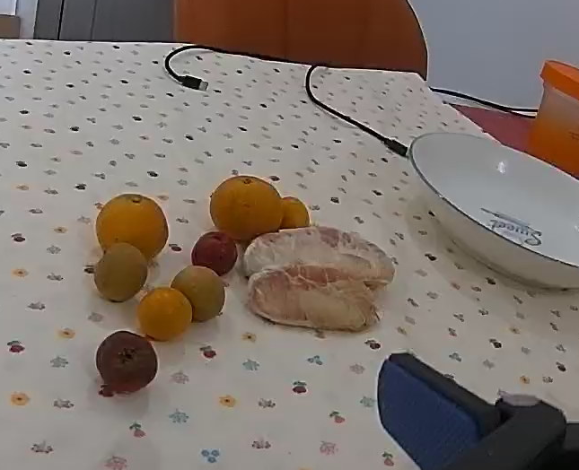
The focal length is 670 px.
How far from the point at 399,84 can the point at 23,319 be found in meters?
0.62

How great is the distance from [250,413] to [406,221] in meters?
0.25

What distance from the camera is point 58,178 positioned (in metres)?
0.42

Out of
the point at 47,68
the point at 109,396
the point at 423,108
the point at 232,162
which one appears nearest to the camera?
the point at 109,396

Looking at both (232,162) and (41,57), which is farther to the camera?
(41,57)

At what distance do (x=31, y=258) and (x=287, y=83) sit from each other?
43.2cm

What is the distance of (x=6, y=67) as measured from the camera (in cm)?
55.5

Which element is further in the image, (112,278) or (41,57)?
(41,57)

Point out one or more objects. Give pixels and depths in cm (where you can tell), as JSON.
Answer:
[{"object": "black cable", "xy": [191, 82]}, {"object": "empty white bowl", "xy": [523, 221], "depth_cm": 55.0}, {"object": "red plum", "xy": [214, 248], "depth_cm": 36.7}, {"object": "dark red fruit", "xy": [125, 363], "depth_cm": 26.9}]

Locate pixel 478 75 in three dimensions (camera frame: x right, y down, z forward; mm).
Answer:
(453, -363, 1495)

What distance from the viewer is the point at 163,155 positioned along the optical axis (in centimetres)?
48.5

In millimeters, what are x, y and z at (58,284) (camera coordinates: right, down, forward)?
(-117, 26, 327)

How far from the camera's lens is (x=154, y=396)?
282 mm

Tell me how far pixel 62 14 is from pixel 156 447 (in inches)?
69.35

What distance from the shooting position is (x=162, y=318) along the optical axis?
12.04 inches

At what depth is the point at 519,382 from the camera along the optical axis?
1.195 feet

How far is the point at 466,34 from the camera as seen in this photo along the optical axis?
1528mm

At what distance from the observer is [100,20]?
181.4cm
